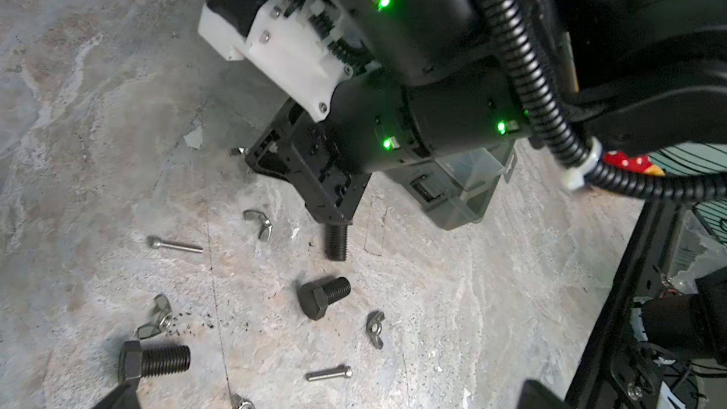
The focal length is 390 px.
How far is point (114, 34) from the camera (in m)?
0.334
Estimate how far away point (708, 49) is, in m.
0.124
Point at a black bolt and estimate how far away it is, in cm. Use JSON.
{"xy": [161, 360], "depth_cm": 24.8}
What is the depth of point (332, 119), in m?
0.224
